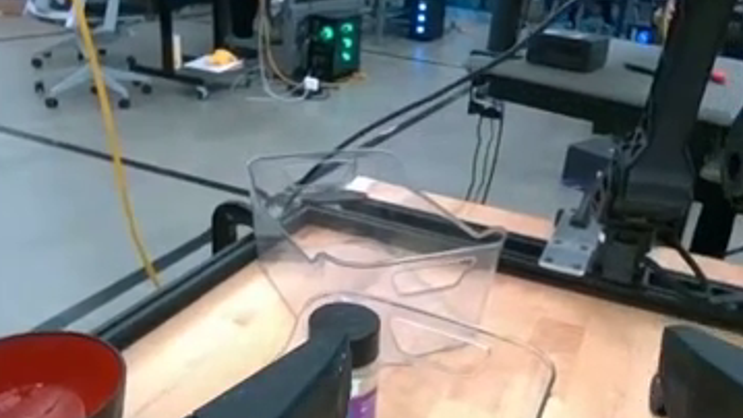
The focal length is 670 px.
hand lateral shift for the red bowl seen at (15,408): Left by 10.8 inches
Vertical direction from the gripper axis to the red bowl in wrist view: Down
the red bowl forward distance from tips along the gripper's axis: 10.0 inches
